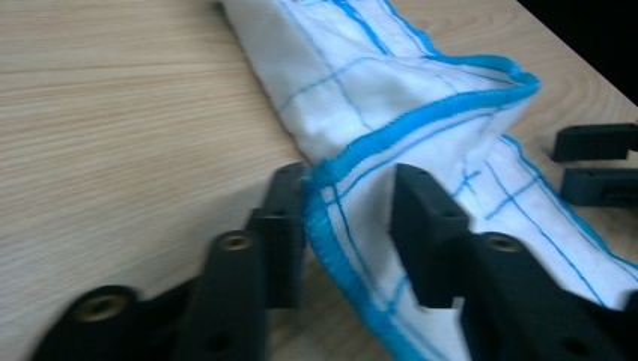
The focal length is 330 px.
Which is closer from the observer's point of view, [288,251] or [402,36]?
[288,251]

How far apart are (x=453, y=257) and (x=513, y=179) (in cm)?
14.6

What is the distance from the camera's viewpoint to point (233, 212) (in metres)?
0.12

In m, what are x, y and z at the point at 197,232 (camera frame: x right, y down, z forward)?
(-0.041, 0.017, 0.110)

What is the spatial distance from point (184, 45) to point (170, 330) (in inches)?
5.37

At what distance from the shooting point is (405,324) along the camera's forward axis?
0.326 ft

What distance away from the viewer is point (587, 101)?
0.31 meters

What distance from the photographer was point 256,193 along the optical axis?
126 millimetres

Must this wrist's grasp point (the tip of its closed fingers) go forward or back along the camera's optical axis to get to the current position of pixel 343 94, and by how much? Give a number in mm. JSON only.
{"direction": "forward", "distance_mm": 20}

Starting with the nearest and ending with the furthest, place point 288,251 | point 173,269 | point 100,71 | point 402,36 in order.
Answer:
point 288,251
point 173,269
point 100,71
point 402,36

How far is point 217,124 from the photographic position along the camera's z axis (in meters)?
0.14

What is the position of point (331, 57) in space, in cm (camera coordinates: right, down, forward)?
(0.5, -5.1, 13.4)

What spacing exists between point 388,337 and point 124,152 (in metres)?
0.11

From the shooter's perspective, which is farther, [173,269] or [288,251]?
[173,269]

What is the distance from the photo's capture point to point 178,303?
2.51 inches

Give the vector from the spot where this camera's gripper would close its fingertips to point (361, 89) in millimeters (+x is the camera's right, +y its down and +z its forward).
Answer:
(8, -45, 21)

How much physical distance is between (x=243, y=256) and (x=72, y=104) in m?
0.10

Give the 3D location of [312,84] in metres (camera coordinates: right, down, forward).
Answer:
(-0.003, -0.039, 0.134)

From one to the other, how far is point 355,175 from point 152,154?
0.245 feet

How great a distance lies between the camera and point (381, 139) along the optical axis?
112 millimetres

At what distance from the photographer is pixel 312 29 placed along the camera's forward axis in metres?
0.14

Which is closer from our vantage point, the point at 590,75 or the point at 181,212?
the point at 181,212

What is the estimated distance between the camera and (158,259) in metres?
0.10

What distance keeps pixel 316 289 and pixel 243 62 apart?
0.385ft

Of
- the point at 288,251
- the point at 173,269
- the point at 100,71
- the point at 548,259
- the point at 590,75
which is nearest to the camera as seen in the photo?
the point at 288,251

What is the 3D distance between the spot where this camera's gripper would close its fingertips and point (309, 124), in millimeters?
37

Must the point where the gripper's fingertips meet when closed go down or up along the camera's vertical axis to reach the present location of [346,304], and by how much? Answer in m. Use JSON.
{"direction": "down", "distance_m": 0.031}
